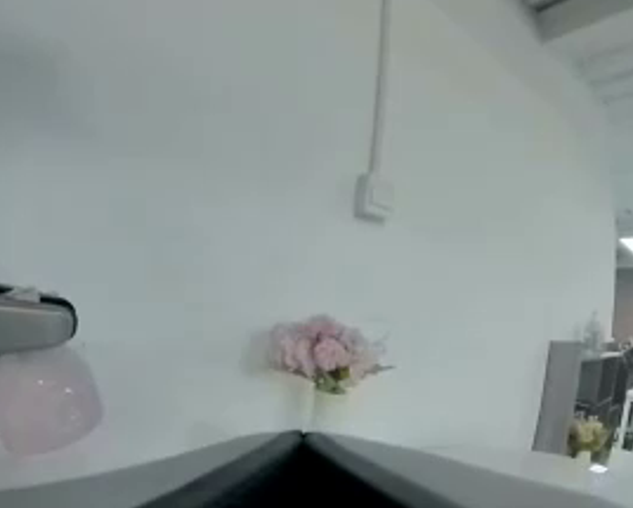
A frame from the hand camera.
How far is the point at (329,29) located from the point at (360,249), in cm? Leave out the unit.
53
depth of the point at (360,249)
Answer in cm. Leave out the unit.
79
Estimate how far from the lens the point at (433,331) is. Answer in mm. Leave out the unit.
913
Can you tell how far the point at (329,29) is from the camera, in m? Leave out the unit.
0.77
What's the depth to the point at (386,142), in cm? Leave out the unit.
84
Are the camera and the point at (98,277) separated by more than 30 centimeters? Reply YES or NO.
YES
